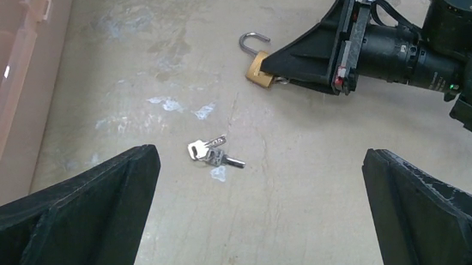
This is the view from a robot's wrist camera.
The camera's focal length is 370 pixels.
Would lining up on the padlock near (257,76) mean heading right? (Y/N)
N
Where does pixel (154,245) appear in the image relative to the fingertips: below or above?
below
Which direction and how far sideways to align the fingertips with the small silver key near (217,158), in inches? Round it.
2 in left
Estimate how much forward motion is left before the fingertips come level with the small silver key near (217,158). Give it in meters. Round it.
0.13 m
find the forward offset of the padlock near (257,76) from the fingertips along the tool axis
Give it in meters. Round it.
0.22 m
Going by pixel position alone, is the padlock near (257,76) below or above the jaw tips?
above
